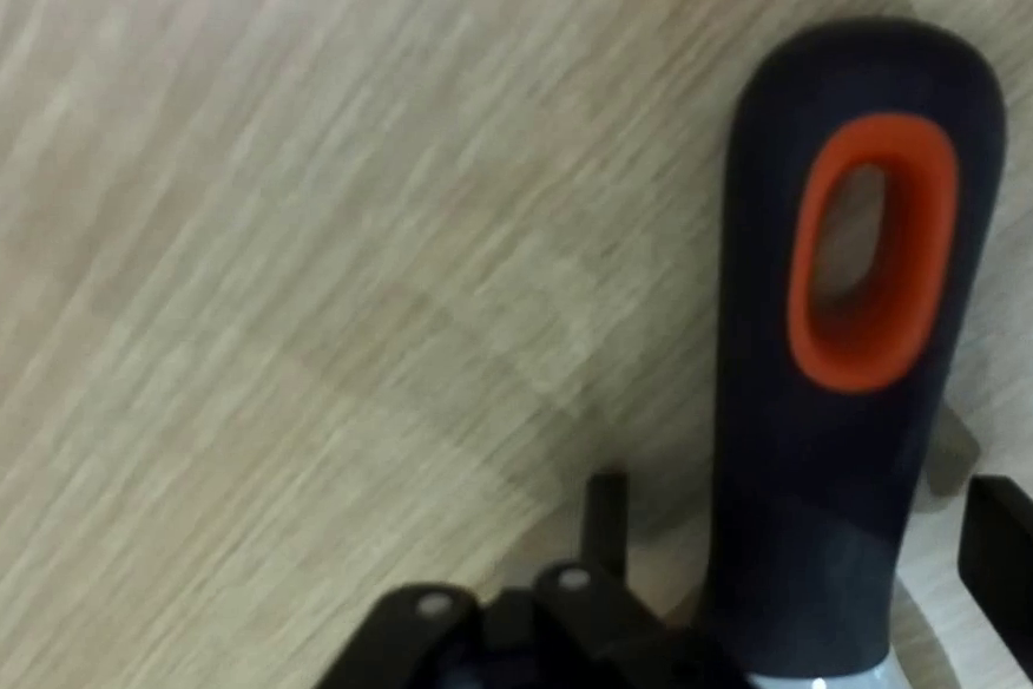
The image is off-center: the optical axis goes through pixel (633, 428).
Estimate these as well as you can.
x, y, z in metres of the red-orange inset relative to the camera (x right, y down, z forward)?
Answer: (0.032, -0.012, 0.127)
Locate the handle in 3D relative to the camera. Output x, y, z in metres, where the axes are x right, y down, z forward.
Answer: (0.030, -0.042, 0.109)
